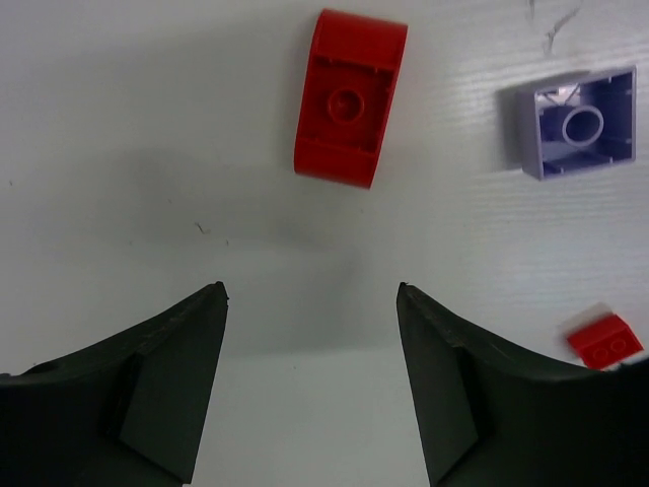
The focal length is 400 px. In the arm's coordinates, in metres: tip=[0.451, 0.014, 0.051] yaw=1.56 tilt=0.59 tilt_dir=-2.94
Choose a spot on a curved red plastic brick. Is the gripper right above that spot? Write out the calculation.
Curved red plastic brick: pixel (350, 97)
Spot straight below the gripper: (325, 259)
Error right in the picture ≈ 0.013 m
Error up in the picture ≈ 0.070 m
Picture right, in the arm's axes = (cos(yaw), sin(yaw)) = (cos(1.56), sin(1.56)) = (0.011, 1.000)
Picture up, in the arm's axes = (-sin(yaw), cos(yaw)) = (-1.000, 0.011)
Move = error right × picture right + error up × picture up = 0.013 × (0.011, 1.000) + 0.070 × (-1.000, 0.011) = (-0.070, 0.014) m
New position = tip + move = (0.451, 0.014) + (-0.070, 0.014) = (0.381, 0.028) m
Length of the move = √((-0.070)² + 0.014²) = 0.071 m
Lined up (within 0.02 m)? 0.071 ≥ 0.02, so no
